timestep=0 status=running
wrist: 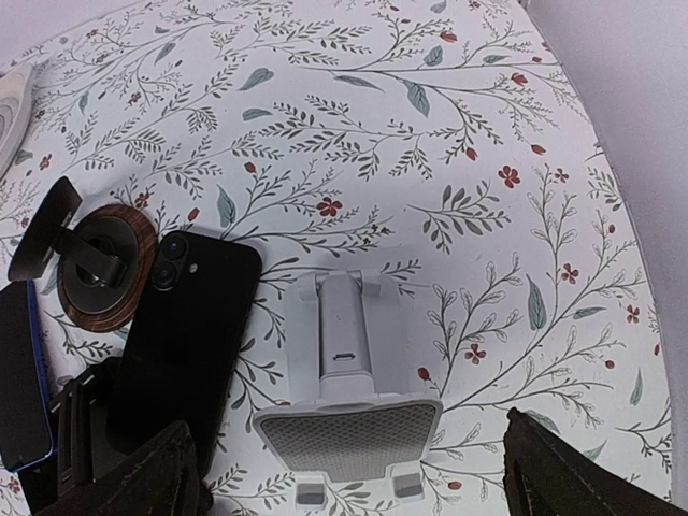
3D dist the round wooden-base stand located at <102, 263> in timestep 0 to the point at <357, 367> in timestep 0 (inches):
6.8
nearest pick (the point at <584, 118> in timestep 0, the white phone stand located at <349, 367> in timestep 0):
white phone stand located at <349, 367> in timestep 0
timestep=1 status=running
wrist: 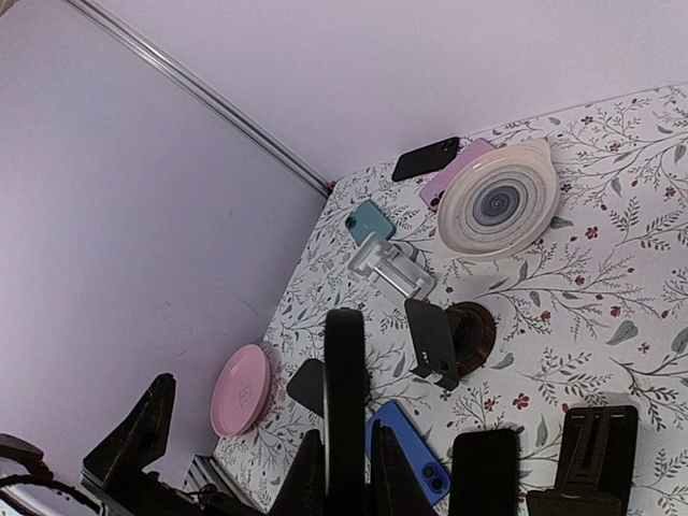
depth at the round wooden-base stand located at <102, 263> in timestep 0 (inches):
7.8
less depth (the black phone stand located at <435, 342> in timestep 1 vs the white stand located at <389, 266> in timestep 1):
black phone stand
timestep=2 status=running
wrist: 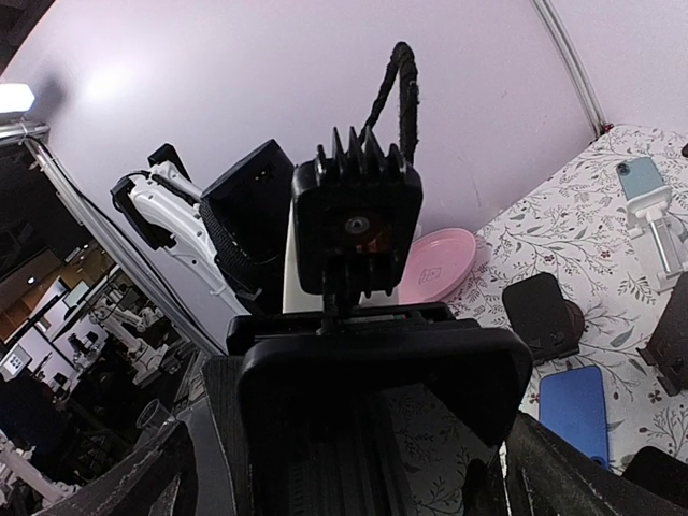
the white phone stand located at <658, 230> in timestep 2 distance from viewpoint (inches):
12.3
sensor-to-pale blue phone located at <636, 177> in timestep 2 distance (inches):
18.0
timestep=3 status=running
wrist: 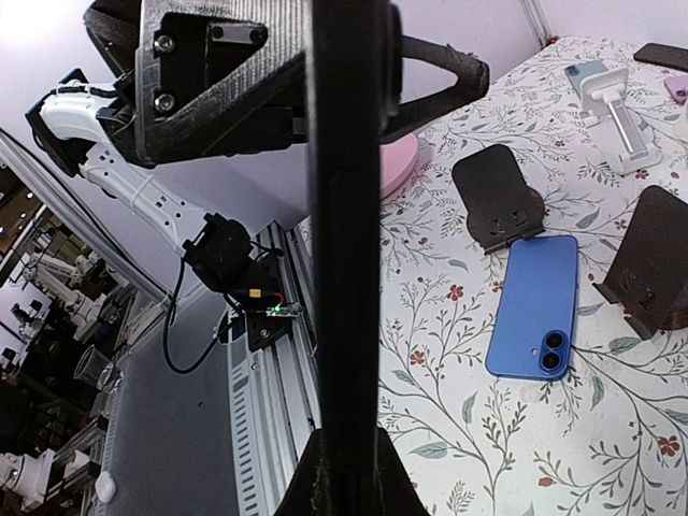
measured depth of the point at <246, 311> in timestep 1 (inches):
32.1
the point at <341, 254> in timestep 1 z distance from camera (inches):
27.8
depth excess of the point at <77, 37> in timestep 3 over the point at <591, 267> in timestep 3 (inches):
6.6
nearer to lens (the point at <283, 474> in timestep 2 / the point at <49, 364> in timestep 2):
point at <283, 474> in timestep 2
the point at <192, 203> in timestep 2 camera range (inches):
13.2
